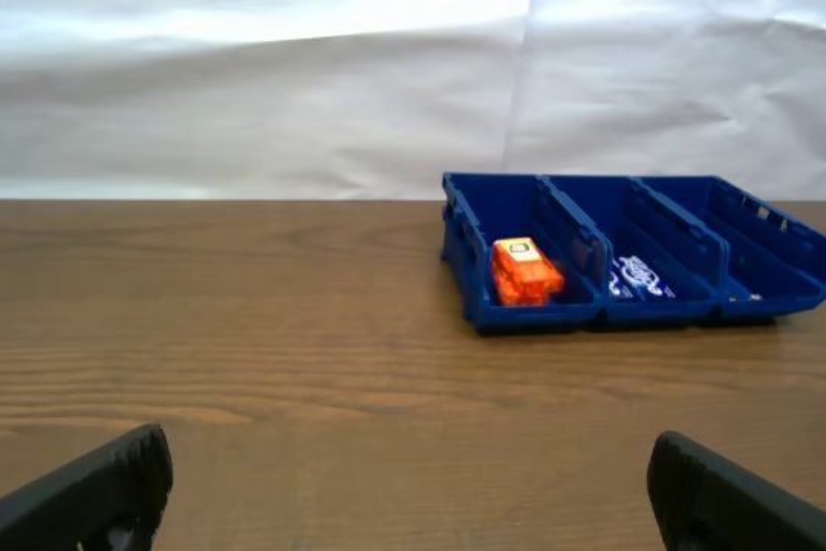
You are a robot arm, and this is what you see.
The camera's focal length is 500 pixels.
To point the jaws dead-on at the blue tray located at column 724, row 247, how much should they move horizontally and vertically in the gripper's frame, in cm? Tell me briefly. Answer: Move 23.3 centimetres to the right and 7.6 centimetres down.
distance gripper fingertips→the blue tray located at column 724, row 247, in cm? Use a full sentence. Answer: Right now, the blue tray located at column 724, row 247 is 38.5 centimetres from the gripper tips.
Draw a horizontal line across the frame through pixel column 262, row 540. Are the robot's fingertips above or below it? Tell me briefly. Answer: The robot's fingertips appear above pixel column 262, row 540 in the frame.
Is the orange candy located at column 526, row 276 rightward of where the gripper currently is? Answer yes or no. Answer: yes
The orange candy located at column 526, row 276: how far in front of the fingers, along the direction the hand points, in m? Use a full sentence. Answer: Only counting the approach direction, the orange candy located at column 526, row 276 is forward of the fingertip plane by 0.291 metres.
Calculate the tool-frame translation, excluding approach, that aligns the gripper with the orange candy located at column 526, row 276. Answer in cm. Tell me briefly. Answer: Move 8.3 centimetres to the right and 10.3 centimetres down.
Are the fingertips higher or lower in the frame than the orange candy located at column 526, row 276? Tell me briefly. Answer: In the frame, the fingertips appear lower than the orange candy located at column 526, row 276.
